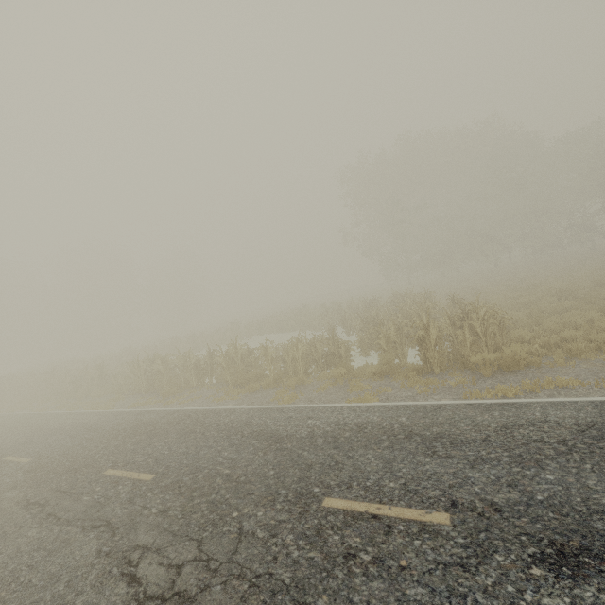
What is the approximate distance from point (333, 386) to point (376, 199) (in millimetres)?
28726

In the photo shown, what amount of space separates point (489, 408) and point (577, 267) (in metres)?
21.7

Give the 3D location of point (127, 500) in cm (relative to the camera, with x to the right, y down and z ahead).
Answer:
(-342, 386, 590)

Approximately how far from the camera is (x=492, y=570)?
3111 millimetres

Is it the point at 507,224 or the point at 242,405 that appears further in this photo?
the point at 507,224

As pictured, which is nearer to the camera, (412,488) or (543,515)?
(543,515)

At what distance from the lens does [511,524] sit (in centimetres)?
356

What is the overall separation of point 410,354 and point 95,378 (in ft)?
62.5

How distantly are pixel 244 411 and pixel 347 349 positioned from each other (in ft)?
16.9

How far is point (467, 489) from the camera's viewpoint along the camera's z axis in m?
4.23

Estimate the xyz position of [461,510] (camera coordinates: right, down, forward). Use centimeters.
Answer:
(205, 268, 390)

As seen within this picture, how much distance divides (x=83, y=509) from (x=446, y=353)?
1031 cm

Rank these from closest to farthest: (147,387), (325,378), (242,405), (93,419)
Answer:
1. (242,405)
2. (325,378)
3. (93,419)
4. (147,387)

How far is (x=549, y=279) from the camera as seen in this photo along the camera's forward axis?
63.3 ft

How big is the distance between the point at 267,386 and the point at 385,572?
870 cm

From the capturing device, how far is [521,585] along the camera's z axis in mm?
2920

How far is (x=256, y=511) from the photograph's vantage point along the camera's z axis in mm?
4754

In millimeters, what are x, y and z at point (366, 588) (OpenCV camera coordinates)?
(682, 3057, 3234)

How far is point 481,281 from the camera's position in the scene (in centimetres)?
2845

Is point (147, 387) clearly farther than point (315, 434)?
Yes

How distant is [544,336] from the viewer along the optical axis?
9.84 meters

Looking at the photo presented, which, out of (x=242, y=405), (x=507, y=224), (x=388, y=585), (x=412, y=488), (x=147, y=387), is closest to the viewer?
(x=388, y=585)

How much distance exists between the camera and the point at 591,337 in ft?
29.0
